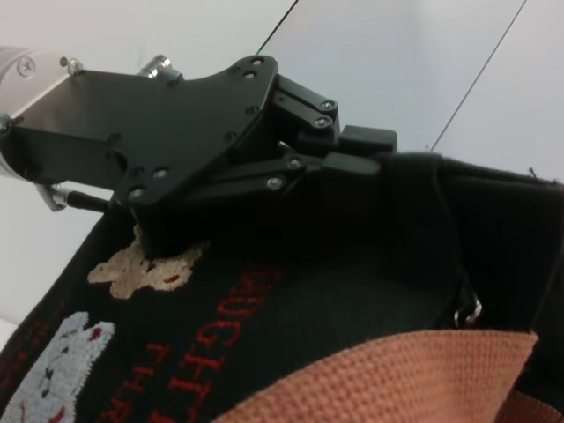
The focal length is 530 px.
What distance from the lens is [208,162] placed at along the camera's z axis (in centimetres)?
15.0

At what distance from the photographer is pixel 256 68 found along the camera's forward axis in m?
0.183

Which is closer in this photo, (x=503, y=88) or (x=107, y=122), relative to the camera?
(x=107, y=122)

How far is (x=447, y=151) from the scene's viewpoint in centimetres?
62.8

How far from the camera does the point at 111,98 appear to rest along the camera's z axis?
0.622 ft

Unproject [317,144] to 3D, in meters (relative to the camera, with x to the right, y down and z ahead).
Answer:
(0.009, -0.020, 0.160)

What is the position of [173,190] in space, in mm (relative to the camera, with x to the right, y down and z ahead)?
(-31, -6, 145)

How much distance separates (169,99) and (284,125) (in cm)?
4.1

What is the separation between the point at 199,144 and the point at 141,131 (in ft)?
0.081

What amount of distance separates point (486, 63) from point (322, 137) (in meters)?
0.573

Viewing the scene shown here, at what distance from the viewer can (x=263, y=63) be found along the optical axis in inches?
7.30

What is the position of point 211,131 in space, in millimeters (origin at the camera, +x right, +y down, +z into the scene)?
(-23, -24, 161)

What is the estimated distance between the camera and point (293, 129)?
169 mm

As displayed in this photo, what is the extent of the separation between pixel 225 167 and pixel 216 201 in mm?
13

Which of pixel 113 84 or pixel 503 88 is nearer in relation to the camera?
pixel 113 84

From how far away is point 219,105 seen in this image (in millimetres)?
171

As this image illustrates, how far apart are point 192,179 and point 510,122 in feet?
1.802

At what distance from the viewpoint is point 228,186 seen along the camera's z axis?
0.484 ft

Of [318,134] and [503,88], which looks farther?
[503,88]

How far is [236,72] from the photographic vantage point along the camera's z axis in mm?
184
